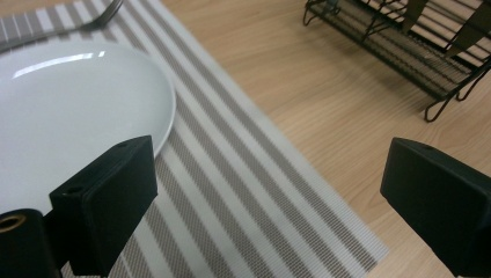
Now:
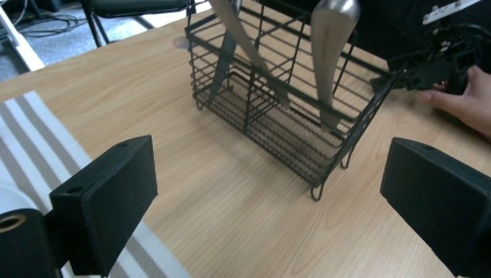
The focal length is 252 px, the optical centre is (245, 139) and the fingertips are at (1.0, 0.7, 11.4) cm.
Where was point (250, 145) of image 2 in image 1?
[360, 62]
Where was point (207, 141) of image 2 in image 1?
[314, 53]
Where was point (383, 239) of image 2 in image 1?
out of view
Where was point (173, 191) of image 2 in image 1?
[282, 87]
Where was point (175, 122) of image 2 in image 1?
[281, 31]
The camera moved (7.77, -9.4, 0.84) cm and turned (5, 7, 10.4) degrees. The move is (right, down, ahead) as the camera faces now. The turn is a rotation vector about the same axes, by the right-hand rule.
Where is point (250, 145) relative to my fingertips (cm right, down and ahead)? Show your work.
Same point in image 1: (360, 62)
Lens distortion: small
Without the rotation = (360, 62) rotated by (-5, -7, -10.4) degrees = (310, 73)
Disparity in y = 73 - 145 = -72 px
Pixels from centre = 73 - 139 = -66 px
Depth = (focal length * move down - pixels from centre * move ahead) / disparity = (252 * (-9.4) - (-66) * 0.84) / (-72) = (-2368.8 - (-55.44)) / (-72) = -2313.36 / (-72) = 32.1 cm
Right of the camera = (x - centre x) * depth / focal length = (250 - 245) * 32.1 / 252 = 0.6 cm
Down from the camera = (y - centre y) * depth / focal length = (145 - 139) * 32.1 / 252 = 0.8 cm
Offset = (right, down, depth) - fingertips = (0.6, 0.8, 32.1) - (1.0, 0.7, 11.4) = (-0.4, 0.1, 20.7) cm
Would closing now pinch that exact spot? no
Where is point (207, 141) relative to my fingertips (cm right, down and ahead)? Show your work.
Same point in image 1: (314, 53)
Lens distortion: small
Without the rotation = (314, 53) rotated by (-5, -7, -10.4) degrees = (267, 71)
Disparity in y = 71 - 141 = -70 px
Pixels from centre = 71 - 139 = -68 px
Depth = (focal length * move down - pixels from centre * move ahead) / disparity = (252 * (-9.4) - (-68) * 0.84) / (-70) = (-2368.8 - (-57.12)) / (-70) = -2311.68 / (-70) = 33.0 cm
Right of the camera = (x - centre x) * depth / focal length = (207 - 245) * 33.0 / 252 = -5.0 cm
Down from the camera = (y - centre y) * depth / focal length = (141 - 139) * 33.0 / 252 = 0.3 cm
Offset = (right, down, depth) - fingertips = (-5.0, 0.3, 33.0) - (1.0, 0.7, 11.4) = (-6.0, -0.4, 21.6) cm
Would closing now pinch that exact spot? no
